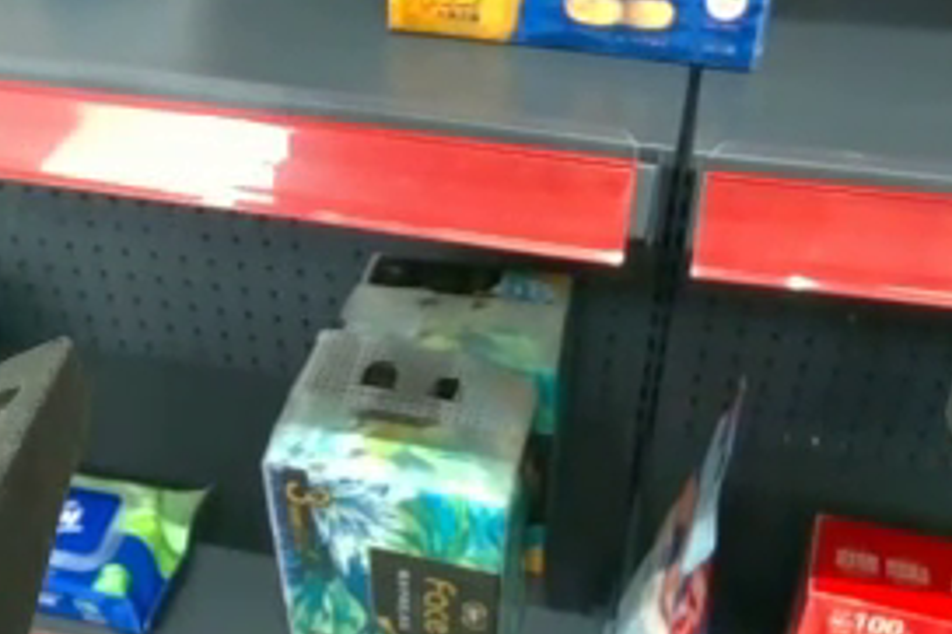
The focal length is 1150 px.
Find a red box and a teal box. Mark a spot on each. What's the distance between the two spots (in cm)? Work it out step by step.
Red box: at (911, 597), depth ≈ 64.2 cm
Teal box: at (397, 443), depth ≈ 61.4 cm
Gap in the image plane ≈ 29.8 cm
Depth gap = 64.2 - 61.4 = 2.8 cm
Total distance = sqrt(gap in the image plane^2 + depth gap^2) = sqrt(29.8^2 + 2.8^2) = 29.9 cm
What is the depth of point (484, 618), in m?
0.65
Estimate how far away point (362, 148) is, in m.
0.45
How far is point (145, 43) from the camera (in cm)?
49.1
